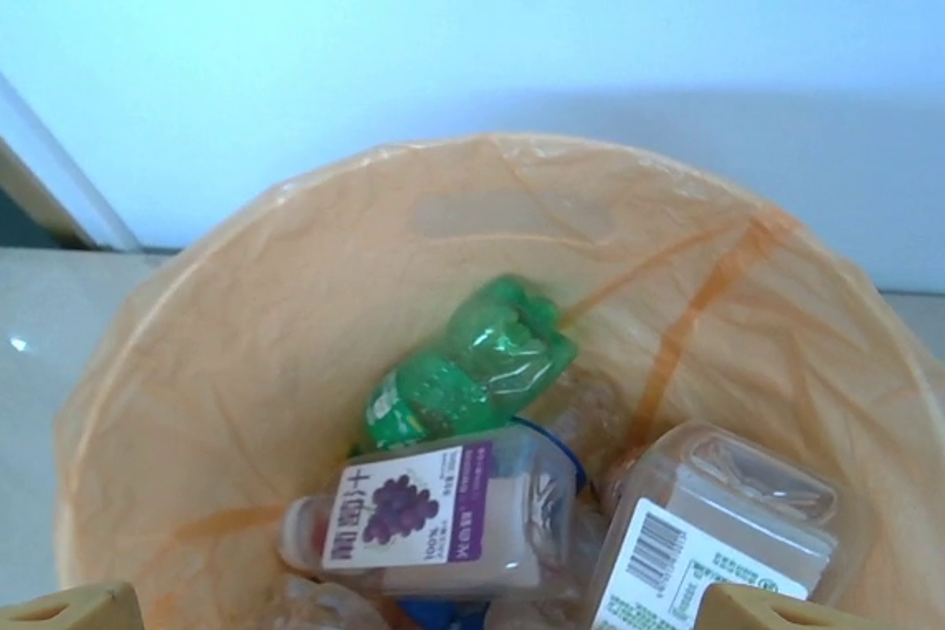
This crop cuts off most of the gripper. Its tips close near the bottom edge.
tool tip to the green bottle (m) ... 0.215
